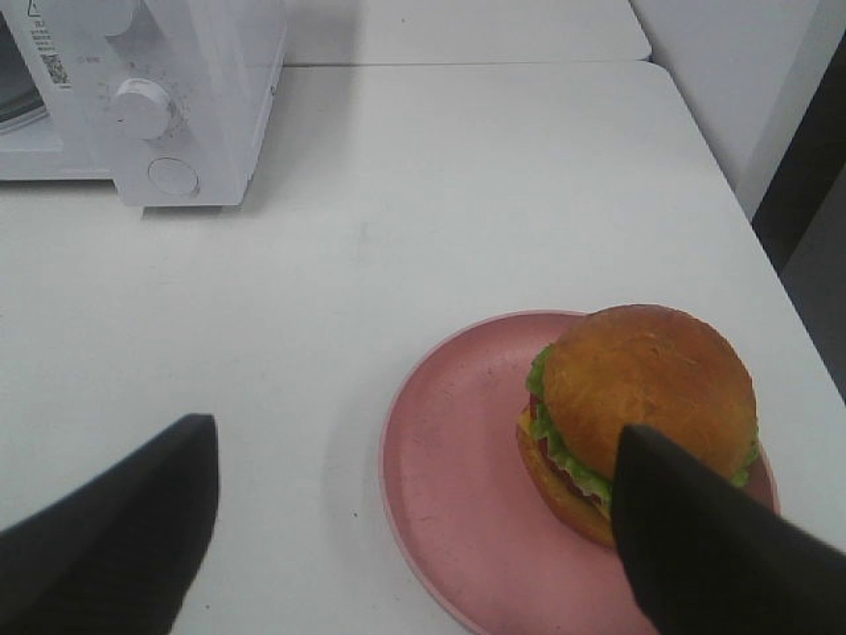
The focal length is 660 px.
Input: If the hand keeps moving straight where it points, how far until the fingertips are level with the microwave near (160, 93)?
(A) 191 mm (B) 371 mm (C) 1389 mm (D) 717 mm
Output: (B) 371 mm
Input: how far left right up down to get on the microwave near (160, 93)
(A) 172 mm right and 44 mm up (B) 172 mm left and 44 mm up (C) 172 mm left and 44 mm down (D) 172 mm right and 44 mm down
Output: (B) 172 mm left and 44 mm up
